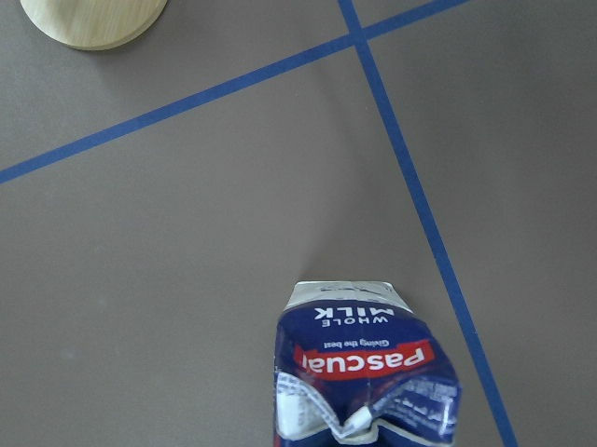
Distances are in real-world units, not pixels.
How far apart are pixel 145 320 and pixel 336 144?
0.670ft

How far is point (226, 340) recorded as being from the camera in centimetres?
33.9

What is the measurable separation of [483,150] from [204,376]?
0.906 ft

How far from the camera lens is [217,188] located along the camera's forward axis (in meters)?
0.34

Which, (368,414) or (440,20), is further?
(440,20)

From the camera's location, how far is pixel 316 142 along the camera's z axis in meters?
0.34

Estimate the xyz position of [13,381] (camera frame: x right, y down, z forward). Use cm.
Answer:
(-23.2, 12.6, 35.0)

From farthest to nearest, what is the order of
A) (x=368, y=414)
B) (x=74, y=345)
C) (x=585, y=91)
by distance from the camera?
(x=74, y=345)
(x=585, y=91)
(x=368, y=414)

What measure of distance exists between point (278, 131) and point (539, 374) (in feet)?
0.89

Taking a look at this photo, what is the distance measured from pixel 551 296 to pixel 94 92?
388 millimetres

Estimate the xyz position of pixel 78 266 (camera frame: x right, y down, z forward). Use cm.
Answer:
(-17.6, 3.3, 34.7)

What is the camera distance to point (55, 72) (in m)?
0.35

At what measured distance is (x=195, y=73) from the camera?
1.120 feet

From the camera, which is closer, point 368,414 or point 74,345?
point 368,414

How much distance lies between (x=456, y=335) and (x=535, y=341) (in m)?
0.06

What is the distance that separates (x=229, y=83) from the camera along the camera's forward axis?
340 mm

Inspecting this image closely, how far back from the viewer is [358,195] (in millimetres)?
333

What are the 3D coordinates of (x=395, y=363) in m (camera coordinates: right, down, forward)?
(0.037, 0.053, 0.168)

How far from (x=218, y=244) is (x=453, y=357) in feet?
0.65

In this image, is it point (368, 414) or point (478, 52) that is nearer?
point (368, 414)

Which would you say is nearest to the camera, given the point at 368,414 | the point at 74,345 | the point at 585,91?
the point at 368,414

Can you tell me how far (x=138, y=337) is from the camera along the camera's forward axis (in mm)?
343

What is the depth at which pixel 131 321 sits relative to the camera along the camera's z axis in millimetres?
344
